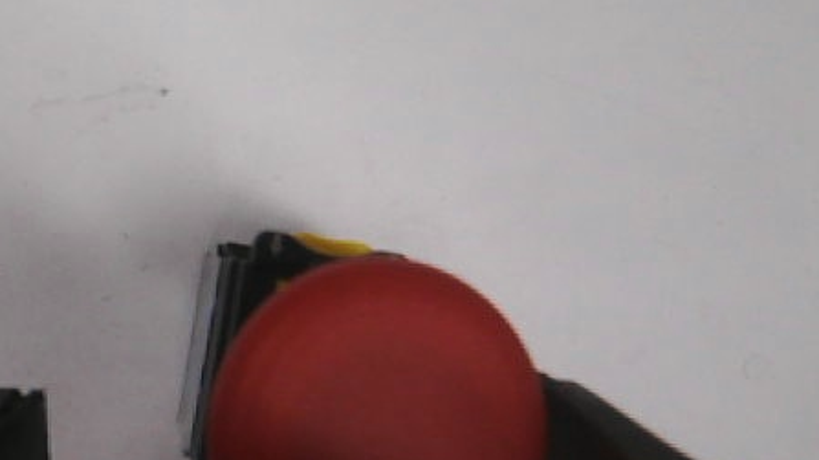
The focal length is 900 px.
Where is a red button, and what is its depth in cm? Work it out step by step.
Location: (376, 424)
Opposite edges: (209, 435), (545, 435)
Apparent size = 545 - 209 = 336 px
Actual size ≈ 3.9 cm
Depth = focal length · actual size / apparent size = 900 · 3.9 / 336 = 10.4 cm
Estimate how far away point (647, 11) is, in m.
0.191
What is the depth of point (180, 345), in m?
0.172
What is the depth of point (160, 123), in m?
0.172
